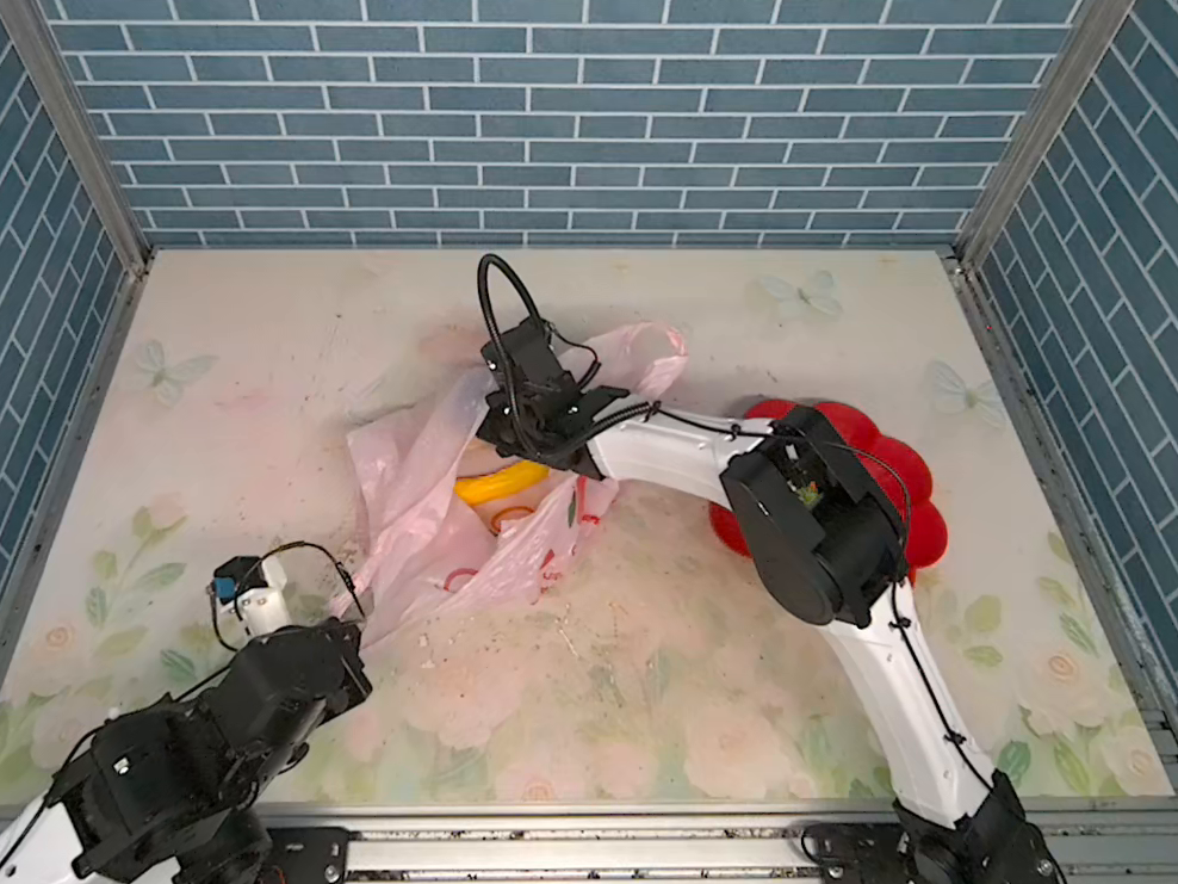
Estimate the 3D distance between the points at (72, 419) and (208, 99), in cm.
43.8
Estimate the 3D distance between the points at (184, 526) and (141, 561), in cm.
5.4
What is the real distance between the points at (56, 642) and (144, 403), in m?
0.296
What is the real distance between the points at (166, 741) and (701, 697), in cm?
50.7
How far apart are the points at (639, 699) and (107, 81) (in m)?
0.926
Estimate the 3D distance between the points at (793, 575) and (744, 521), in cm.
4.7
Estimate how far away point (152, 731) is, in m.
0.561
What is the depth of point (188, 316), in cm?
116.8
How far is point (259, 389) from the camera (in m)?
1.084
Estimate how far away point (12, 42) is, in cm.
98.2
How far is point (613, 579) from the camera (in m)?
0.933
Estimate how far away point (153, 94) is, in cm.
108.1
